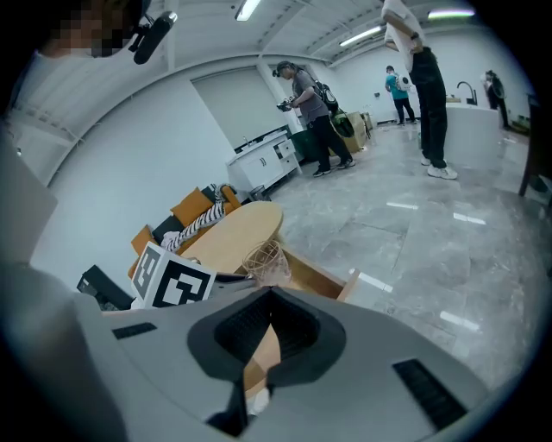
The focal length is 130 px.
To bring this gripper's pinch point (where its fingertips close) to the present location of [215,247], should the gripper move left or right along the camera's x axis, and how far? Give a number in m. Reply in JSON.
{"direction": "left", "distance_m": 0.233}

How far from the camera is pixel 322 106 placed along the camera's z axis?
115.8 cm

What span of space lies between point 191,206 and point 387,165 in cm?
252.8

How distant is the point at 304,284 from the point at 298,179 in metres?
1.985

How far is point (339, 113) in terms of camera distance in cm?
121.5

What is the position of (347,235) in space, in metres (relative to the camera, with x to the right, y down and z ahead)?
(0.475, 0.080, 0.774)

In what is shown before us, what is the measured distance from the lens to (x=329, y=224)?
927 mm

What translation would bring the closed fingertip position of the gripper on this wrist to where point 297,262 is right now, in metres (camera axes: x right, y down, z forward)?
(0.077, 0.059, 0.255)

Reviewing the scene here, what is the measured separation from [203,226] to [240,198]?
1.025m

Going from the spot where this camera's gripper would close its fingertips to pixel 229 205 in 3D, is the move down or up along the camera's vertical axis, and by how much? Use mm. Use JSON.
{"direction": "up", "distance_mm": 269}

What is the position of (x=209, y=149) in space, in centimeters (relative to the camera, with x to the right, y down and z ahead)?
(-101.0, -114.9, 177.0)

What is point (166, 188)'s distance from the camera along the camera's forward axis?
156.4cm

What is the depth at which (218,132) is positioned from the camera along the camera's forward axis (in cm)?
177.8

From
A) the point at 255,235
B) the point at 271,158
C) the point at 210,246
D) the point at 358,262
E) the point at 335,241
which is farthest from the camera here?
the point at 271,158

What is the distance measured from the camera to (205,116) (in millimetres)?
1596

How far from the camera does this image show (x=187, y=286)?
117mm

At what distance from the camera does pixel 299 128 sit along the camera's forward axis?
8.503ft

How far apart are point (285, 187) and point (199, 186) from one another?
1.344m

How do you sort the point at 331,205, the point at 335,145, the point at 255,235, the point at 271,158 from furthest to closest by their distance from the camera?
1. the point at 271,158
2. the point at 335,145
3. the point at 331,205
4. the point at 255,235

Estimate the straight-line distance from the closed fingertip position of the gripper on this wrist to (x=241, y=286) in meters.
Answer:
0.124

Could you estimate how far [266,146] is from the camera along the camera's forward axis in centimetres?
178.3

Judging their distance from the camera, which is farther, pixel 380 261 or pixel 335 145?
pixel 335 145

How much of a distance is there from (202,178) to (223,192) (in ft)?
2.339

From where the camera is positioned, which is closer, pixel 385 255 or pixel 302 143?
pixel 385 255

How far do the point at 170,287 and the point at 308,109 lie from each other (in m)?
1.874

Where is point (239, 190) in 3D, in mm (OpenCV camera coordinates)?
(-604, -576, 2227)

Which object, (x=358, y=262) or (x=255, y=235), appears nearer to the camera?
(x=255, y=235)
